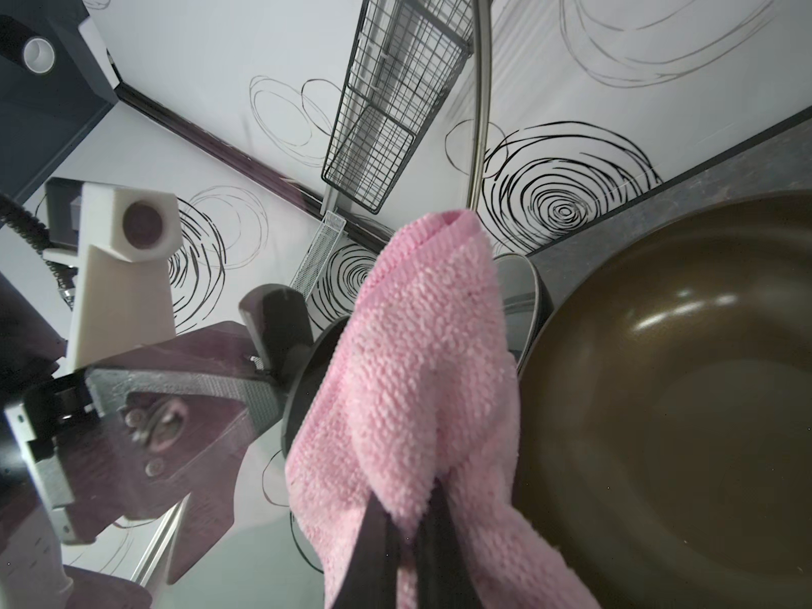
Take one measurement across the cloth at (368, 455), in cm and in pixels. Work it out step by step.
True size ≈ 6.6 cm
Edge pixels: (286, 480), (520, 409)
Apparent size = √((520 - 286)² + (480 - 409)²) = 245 px
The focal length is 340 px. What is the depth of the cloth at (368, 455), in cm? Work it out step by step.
Distance from the camera = focal length × true size / apparent size = 340 × 6.6 / 245 = 9.2 cm
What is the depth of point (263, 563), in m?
0.731
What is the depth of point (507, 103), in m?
0.490
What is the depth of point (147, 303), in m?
0.179
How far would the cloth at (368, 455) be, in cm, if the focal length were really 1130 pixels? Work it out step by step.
Distance from the camera = focal length × true size / apparent size = 1130 × 6.6 / 245 = 30.4 cm
